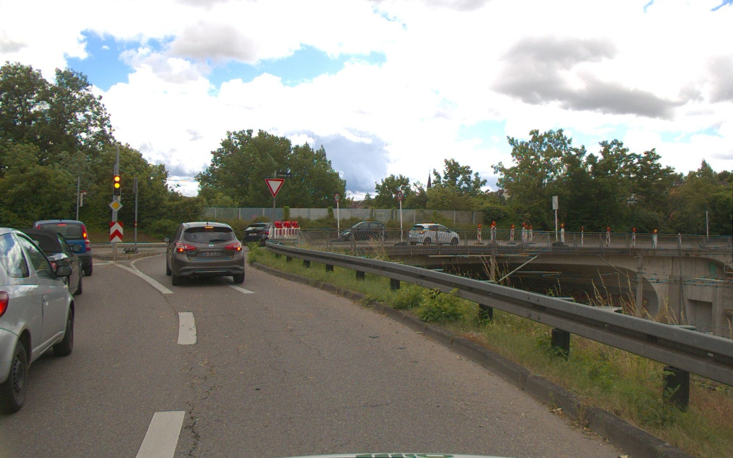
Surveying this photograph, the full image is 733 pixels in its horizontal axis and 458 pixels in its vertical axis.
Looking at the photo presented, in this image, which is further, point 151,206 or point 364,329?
point 151,206

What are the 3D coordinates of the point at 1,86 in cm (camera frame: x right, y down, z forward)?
(-3010, -1073, 5003)

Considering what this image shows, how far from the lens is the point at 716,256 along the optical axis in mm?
44856

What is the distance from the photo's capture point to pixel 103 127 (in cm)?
5292

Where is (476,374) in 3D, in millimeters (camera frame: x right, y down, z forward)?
(1098, 1503, 6501)

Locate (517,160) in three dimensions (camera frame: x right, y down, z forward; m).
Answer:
(14.24, -6.09, 60.34)

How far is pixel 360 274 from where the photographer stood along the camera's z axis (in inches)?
574

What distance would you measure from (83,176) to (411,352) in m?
45.2

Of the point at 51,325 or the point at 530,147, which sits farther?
the point at 530,147

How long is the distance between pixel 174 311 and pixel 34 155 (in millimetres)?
39635

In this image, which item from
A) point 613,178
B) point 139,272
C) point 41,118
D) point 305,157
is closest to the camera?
point 139,272

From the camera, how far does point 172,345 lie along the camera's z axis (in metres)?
7.87

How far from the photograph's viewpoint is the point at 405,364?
22.6 feet

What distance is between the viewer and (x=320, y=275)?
1557 cm

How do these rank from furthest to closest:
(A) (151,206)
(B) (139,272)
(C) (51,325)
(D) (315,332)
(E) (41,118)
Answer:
(E) (41,118) > (A) (151,206) > (B) (139,272) > (D) (315,332) > (C) (51,325)

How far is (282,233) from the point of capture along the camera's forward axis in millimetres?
27847

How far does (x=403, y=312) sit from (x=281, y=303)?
3194mm

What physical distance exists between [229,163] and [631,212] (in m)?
45.6

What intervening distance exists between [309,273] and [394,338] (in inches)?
312

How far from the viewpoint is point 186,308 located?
11457 mm

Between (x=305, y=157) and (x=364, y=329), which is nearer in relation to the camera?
(x=364, y=329)

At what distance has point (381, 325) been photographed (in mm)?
9548

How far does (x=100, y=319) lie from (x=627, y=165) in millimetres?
61760
